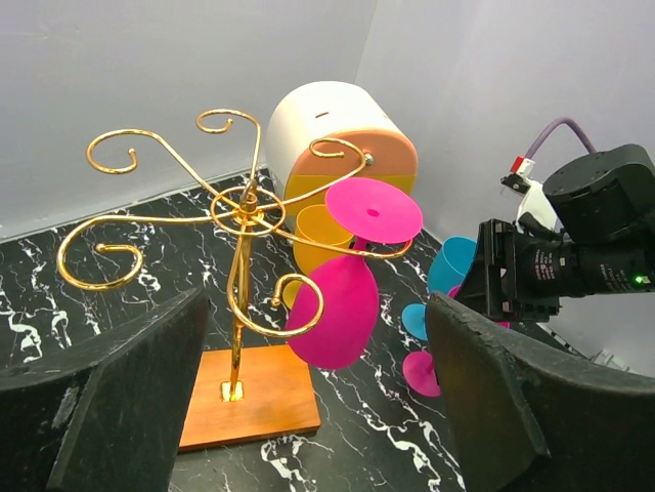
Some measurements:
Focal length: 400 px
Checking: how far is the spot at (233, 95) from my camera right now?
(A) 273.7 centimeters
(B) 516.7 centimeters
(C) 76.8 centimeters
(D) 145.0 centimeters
C
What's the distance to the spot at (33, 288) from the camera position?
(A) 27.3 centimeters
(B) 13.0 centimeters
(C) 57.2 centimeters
C
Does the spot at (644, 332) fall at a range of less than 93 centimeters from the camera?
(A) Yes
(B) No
A
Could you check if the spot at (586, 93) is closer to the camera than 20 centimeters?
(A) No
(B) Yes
A
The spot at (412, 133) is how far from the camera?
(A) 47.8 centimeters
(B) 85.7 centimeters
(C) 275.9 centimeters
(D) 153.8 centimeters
B
